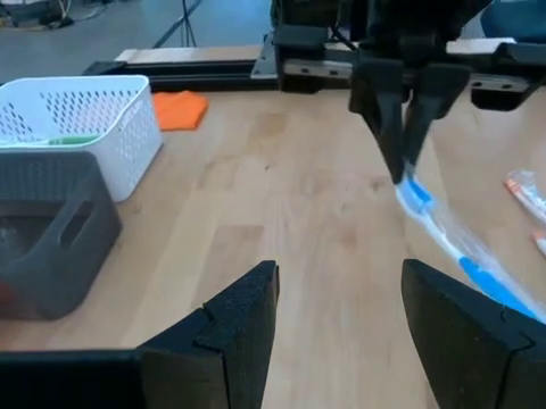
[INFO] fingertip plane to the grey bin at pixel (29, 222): 0.28m
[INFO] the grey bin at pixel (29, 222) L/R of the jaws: left
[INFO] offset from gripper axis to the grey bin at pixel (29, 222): left by 0.31m, then down by 0.10m
